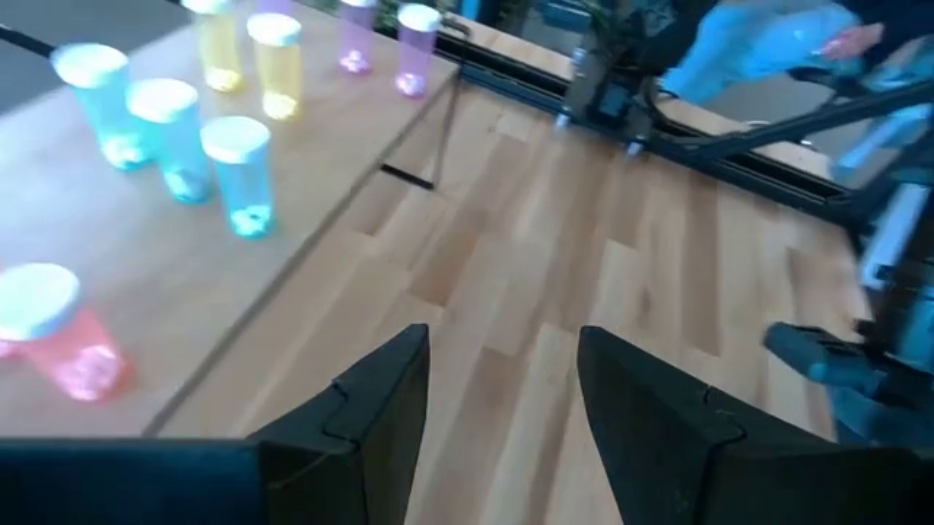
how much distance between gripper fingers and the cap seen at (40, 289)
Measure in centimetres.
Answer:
It's 15.4 centimetres.
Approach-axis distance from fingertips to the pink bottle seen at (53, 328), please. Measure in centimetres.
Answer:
It's 3.7 centimetres.
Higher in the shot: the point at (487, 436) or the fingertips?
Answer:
In the shot, the fingertips appear higher than the point at (487, 436).
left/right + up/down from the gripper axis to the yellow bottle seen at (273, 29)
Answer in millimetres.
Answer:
It's 126 millimetres left and 92 millimetres up.
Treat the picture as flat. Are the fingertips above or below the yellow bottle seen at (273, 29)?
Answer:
The fingertips appear below the yellow bottle seen at (273, 29) in the picture.
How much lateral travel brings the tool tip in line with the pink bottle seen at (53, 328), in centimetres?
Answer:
14.4 centimetres left.
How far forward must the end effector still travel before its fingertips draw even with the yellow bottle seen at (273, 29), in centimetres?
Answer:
About 20.9 centimetres.
